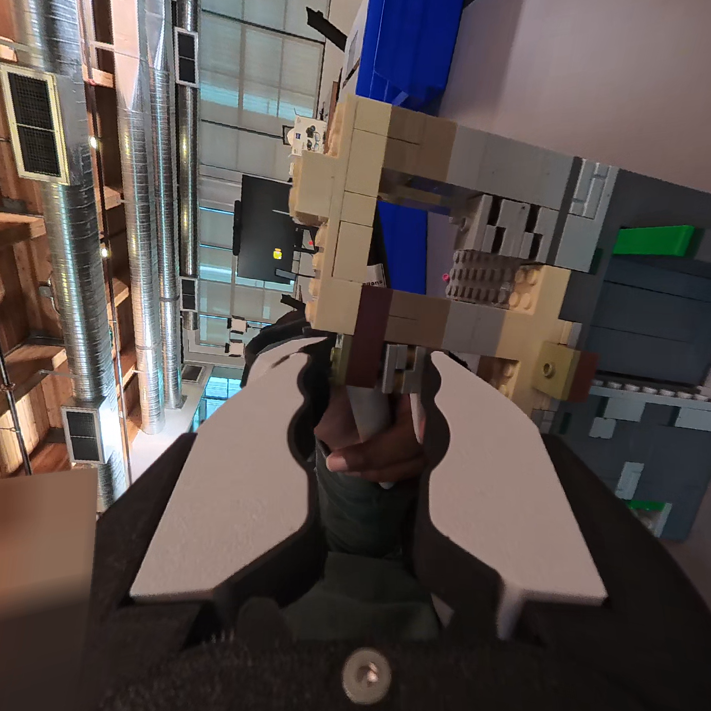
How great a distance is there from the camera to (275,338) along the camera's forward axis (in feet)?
0.97

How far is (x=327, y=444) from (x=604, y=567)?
213 millimetres

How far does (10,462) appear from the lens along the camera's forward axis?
3958 mm

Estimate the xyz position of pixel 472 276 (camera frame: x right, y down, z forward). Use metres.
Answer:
(0.046, -0.030, 0.163)

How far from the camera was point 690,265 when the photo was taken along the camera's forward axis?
4.94 inches

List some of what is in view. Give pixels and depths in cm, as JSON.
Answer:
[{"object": "dark brown brick", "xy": [367, 329], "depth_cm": 13.4}, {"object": "grey tabletop", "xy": [674, 52], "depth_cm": 21.7}]

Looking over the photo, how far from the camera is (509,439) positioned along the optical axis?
0.09m

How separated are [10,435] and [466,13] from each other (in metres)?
4.95

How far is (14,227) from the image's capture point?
3.49m

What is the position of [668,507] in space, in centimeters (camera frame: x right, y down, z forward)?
(12.8, 6.3, 16.1)

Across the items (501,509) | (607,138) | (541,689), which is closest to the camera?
(541,689)

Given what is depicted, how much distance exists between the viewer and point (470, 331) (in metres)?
0.14

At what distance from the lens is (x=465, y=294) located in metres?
0.17

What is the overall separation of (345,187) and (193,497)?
0.10 metres

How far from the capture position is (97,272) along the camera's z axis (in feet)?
12.71

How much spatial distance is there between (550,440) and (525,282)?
7.2 cm

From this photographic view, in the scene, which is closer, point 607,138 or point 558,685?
point 558,685
